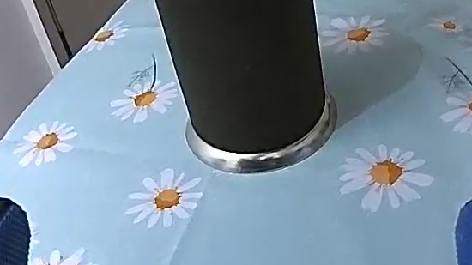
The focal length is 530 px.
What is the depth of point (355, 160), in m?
0.363
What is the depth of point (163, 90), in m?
0.488
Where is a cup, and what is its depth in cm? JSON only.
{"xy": [238, 13], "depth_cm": 31.8}
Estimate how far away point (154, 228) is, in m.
0.346
